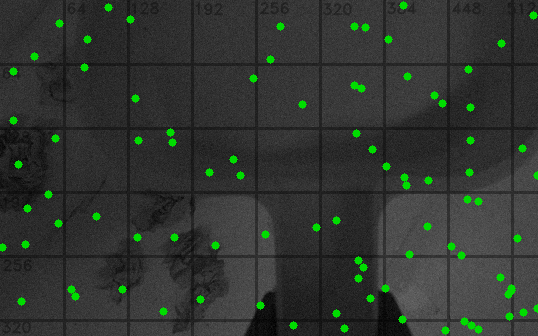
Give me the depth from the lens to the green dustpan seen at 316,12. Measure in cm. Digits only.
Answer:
11.5
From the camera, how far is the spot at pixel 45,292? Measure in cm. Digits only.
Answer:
30.3
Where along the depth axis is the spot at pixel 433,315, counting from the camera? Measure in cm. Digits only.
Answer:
26.5
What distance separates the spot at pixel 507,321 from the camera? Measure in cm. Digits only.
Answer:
25.7
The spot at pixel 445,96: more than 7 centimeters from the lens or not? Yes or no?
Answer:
Yes.
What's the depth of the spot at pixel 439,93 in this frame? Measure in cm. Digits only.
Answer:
10.9
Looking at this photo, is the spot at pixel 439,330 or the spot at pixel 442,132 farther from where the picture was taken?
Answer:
spot at pixel 439,330
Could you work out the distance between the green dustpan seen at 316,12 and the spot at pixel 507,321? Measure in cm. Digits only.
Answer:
28.3
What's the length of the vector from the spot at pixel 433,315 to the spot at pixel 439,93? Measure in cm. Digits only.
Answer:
21.9
